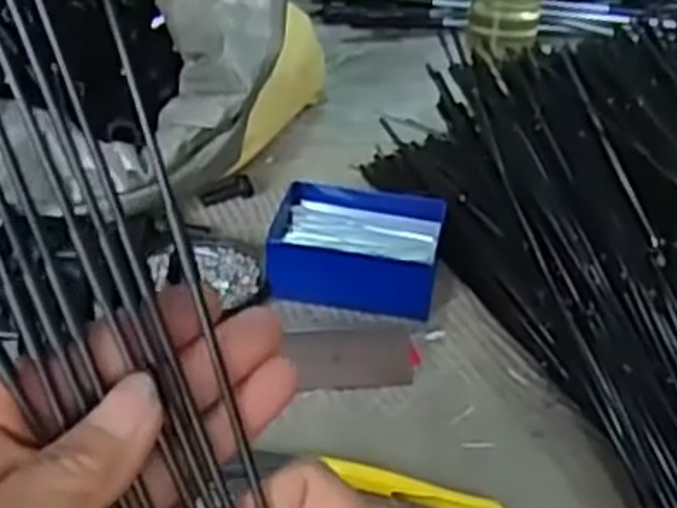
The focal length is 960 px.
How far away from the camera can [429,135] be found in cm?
75.7

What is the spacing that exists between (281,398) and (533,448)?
0.315 m

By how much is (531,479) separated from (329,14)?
25.41 inches

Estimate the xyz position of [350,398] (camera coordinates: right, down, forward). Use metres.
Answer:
(0.007, 0.085, 0.568)

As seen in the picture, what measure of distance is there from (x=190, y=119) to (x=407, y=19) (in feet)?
1.445

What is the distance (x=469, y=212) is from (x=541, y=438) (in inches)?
7.45

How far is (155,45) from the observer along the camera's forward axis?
803 mm

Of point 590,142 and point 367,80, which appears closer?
point 590,142

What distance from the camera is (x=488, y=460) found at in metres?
0.533

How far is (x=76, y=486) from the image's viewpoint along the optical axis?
214mm

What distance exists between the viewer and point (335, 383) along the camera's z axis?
0.573 meters

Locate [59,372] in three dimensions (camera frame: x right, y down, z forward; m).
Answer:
(-0.068, 0.029, 0.235)

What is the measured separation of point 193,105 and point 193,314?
43.5 centimetres

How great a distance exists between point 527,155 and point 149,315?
46.1 cm

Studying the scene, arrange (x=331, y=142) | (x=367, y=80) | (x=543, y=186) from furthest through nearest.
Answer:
(x=367, y=80) > (x=331, y=142) > (x=543, y=186)

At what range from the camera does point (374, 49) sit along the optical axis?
3.283 feet

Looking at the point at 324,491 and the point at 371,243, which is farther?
the point at 371,243

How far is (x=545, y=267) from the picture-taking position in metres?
0.595

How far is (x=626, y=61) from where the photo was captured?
0.713 meters

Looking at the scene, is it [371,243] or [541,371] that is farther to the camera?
[371,243]

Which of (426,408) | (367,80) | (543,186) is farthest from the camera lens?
(367,80)

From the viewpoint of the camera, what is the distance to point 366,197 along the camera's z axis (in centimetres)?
67.1

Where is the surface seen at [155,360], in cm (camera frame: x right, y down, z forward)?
(-4.6, 2.7, 24.4)
